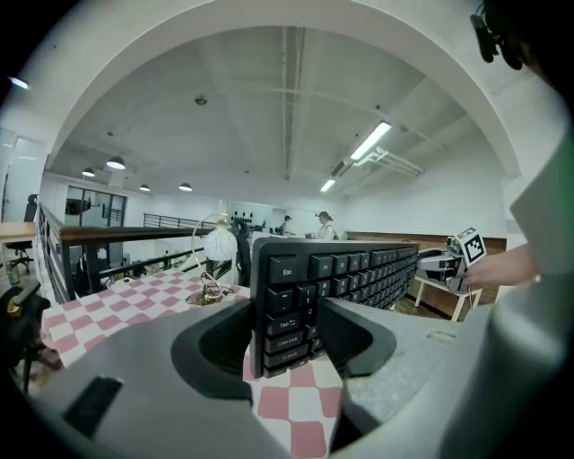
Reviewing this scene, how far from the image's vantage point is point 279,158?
4.460 m

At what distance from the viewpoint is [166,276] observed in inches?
25.99

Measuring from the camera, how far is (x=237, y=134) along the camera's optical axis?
3.296 metres

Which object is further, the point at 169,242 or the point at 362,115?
the point at 169,242

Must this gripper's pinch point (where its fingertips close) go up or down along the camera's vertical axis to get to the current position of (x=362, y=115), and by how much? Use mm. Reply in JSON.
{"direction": "up", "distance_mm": 2312}

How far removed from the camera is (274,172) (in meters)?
5.708

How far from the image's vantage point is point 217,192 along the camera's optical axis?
619.1 centimetres

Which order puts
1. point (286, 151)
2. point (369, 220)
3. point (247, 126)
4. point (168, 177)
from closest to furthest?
1. point (247, 126)
2. point (286, 151)
3. point (369, 220)
4. point (168, 177)

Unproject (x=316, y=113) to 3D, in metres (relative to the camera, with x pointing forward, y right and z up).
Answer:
(2.241, 0.592, 2.421)

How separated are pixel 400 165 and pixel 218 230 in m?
3.520

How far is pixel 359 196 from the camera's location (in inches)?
203.26

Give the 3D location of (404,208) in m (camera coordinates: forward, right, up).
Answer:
(2.807, 2.993, 0.585)

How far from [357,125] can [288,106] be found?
4.927 ft

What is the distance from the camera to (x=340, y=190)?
589.7 centimetres

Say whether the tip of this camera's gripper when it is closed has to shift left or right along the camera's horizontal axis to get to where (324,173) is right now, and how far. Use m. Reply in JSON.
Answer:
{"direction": "right", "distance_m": 1.434}

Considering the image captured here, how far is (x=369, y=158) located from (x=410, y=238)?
2.108 meters

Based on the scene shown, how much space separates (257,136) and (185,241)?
536.3 cm

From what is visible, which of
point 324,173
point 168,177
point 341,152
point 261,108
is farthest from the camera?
point 168,177

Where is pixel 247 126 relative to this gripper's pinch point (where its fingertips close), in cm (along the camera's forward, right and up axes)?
(288.0, -103.8, 280.8)

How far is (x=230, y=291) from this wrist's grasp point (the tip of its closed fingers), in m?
0.729

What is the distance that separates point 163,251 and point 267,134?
7087 millimetres

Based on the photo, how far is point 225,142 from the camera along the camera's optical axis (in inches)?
145.25

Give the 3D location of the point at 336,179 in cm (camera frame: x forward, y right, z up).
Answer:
(426.0, 166.3, 173.8)

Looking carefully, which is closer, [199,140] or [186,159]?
[199,140]

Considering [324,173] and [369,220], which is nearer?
[369,220]

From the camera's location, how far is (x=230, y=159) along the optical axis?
4.706 m

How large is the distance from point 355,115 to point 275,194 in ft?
15.975
